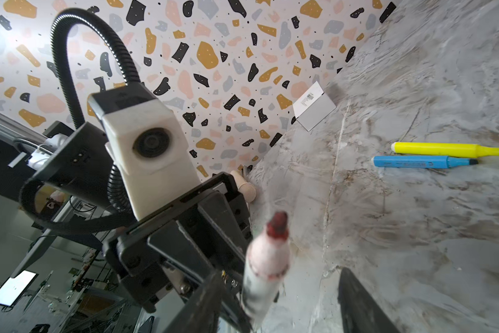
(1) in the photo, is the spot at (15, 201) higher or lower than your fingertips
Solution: higher
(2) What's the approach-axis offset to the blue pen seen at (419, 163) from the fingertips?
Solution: 17.4 centimeters
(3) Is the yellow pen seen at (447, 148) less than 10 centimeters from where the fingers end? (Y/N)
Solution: N
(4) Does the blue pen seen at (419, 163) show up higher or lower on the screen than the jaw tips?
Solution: higher
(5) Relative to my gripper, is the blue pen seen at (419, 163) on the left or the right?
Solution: right
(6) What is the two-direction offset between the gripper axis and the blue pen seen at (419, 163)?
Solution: right: 17.6 centimeters, then down: 3.0 centimeters
